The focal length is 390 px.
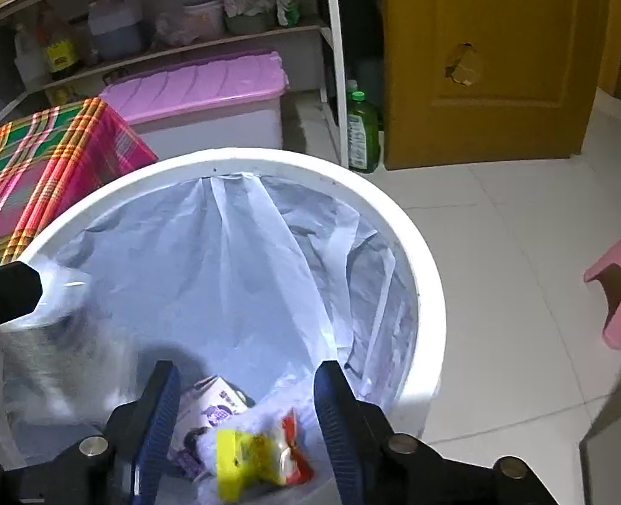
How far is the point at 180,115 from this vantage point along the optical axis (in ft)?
2.66

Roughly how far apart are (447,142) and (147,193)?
1.01 m

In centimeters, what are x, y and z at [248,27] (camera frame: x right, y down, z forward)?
(-15.2, -65.8, 97.5)

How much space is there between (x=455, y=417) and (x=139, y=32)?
128.1 cm

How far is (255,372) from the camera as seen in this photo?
30.9cm

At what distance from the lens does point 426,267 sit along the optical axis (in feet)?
0.56

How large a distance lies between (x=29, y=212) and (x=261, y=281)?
19.6cm

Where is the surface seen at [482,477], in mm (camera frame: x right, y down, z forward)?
(42, 49, 70)

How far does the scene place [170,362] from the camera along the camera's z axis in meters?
0.11

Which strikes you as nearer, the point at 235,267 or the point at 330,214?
the point at 330,214

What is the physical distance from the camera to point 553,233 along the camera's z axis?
925 mm

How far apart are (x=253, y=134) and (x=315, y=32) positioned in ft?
1.77

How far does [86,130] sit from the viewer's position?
0.35 metres

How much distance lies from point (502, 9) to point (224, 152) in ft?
3.25

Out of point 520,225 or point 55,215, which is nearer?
point 55,215

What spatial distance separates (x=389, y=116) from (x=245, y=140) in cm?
39.8

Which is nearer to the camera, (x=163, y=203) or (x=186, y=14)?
(x=163, y=203)

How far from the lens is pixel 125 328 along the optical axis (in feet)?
0.85

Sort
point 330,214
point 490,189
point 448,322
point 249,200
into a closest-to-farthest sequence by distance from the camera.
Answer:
point 330,214, point 249,200, point 448,322, point 490,189

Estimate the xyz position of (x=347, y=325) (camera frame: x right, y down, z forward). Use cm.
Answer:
(2.6, 5.0, 26.3)

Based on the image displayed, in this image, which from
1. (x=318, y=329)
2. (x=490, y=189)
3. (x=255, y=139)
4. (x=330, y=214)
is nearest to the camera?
(x=330, y=214)

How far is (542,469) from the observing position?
1.711 feet

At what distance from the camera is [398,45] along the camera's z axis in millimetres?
839
